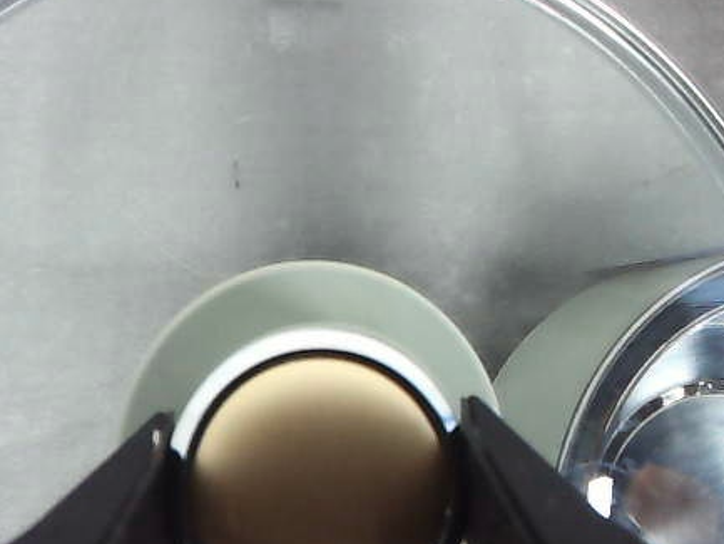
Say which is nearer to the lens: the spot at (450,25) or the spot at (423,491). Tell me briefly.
The spot at (423,491) is closer.
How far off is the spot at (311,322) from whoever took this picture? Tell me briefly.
It's roughly 12.0 cm from the lens.
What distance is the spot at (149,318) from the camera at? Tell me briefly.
That's 40.6 cm.
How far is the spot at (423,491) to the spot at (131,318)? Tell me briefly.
About 32.6 cm.
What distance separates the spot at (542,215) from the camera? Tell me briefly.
Roughly 43.6 cm from the viewpoint.
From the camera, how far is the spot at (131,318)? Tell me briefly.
Around 40.5 cm.
